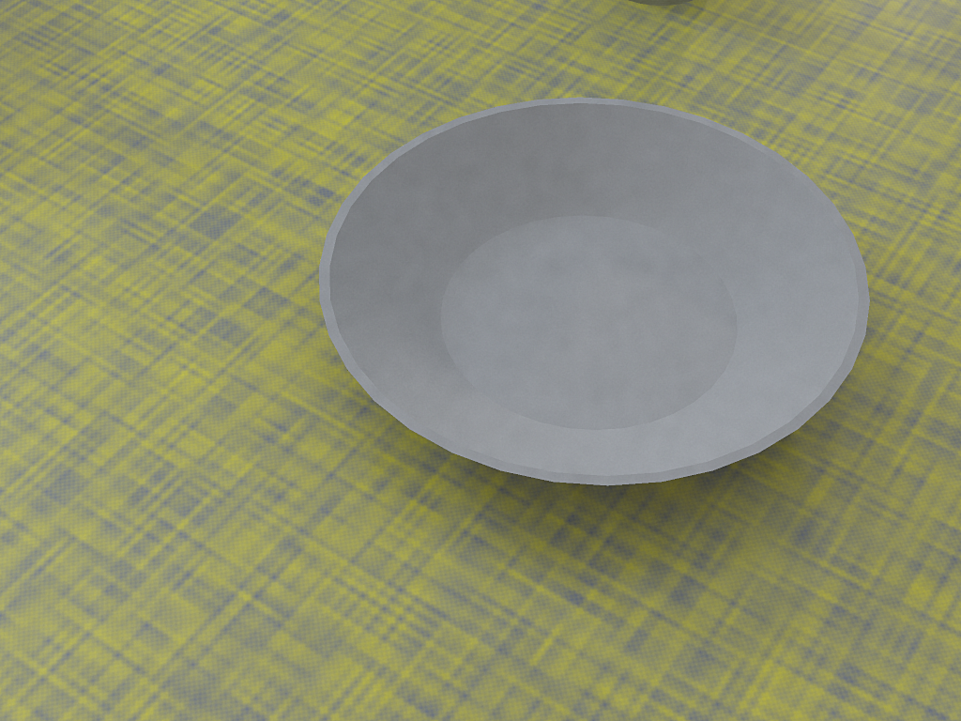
The plate near (594, 291) and point (875, 666): which one is nearer to the camera?
point (875, 666)
What's the z-distance of point (607, 470) from the camera?
about 36.4 centimetres
Is point (477, 307) or is point (716, 575) the farther one from the camera?
point (477, 307)
From where this photo was taken, how far away is point (710, 420)?
about 39.0 centimetres
Please tell me the depth of point (753, 77) as seen from the camera.
about 50.7 centimetres
